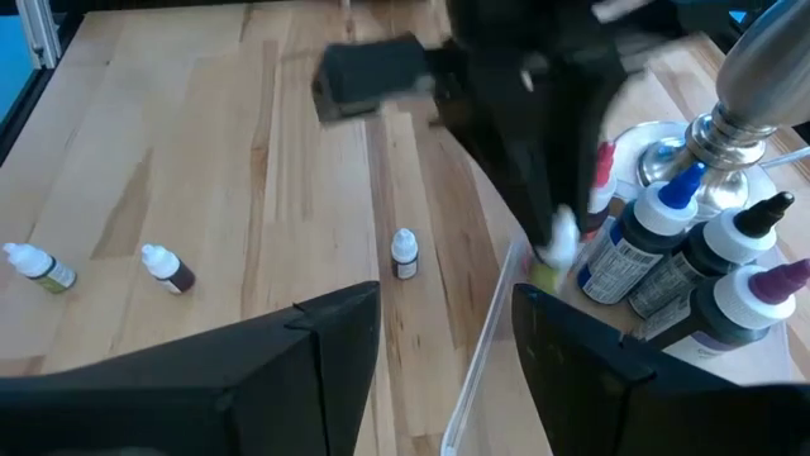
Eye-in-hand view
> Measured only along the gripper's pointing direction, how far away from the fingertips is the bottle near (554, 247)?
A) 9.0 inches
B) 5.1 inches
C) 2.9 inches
C) 2.9 inches
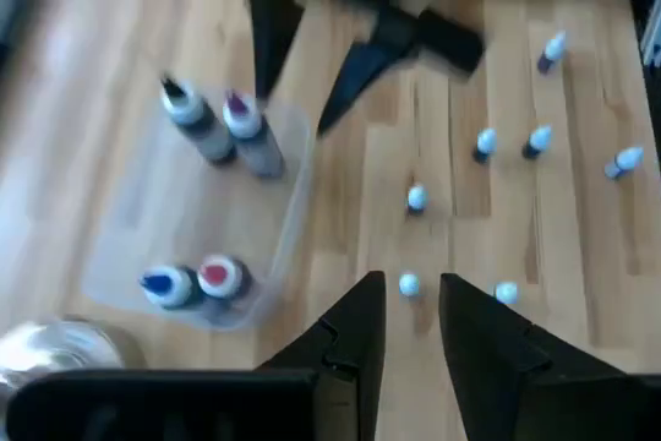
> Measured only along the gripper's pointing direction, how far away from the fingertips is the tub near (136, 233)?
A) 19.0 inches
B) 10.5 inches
B) 10.5 inches
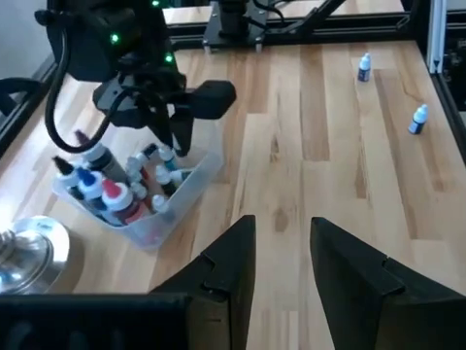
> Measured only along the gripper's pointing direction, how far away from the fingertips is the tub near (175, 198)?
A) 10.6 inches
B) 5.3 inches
A) 10.6 inches
